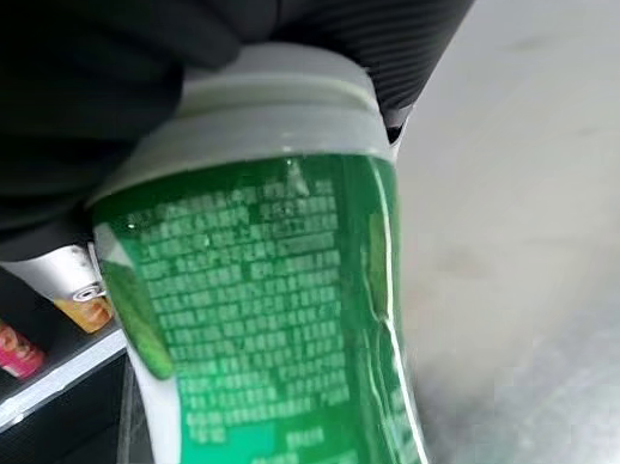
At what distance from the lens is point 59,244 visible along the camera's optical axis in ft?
0.242

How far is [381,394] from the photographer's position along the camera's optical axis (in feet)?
0.249

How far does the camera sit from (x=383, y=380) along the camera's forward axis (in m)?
0.076

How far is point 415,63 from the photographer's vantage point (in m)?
0.073

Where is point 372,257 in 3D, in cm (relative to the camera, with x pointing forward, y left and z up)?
(7.2, -1.2, -0.5)

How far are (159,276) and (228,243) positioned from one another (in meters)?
0.013

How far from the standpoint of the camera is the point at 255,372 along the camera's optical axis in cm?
6.5

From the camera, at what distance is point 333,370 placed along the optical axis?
0.069 metres

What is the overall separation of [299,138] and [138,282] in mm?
37

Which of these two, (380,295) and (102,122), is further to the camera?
(380,295)

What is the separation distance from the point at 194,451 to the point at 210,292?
0.030m

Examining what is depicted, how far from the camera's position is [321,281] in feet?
0.220

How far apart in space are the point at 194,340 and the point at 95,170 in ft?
0.106

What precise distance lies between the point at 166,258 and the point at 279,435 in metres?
0.037

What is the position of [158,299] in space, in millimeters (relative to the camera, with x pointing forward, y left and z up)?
(62, 25, -11)

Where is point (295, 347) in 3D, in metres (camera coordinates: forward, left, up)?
(0.066, 0.003, -0.020)

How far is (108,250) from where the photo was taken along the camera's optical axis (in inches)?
2.57

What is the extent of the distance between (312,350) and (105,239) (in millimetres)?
42

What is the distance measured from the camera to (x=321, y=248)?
6.6 centimetres
